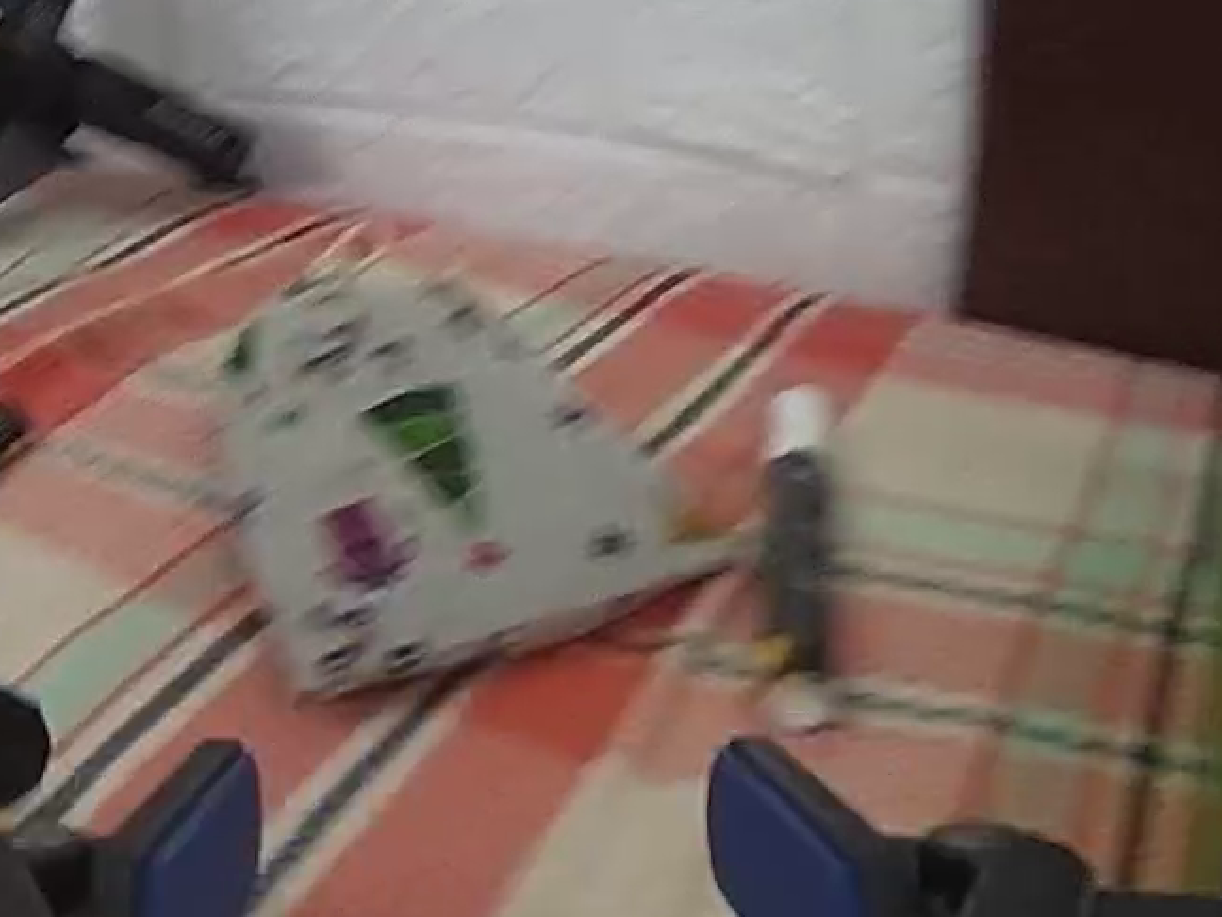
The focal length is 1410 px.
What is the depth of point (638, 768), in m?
0.27
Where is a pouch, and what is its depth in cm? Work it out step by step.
Position in the image: (430, 497)
Edges: (232, 515), (597, 411)
Size in pixels = sqrt((597 - 232)**2 + (515 - 411)**2) = 380 px
True size ~ 8.9 cm
Distance from the camera = focal length * true size / size in pixels = 1410 * 8.9 / 380 = 33.0 cm
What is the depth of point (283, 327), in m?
0.34
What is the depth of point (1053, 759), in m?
0.26
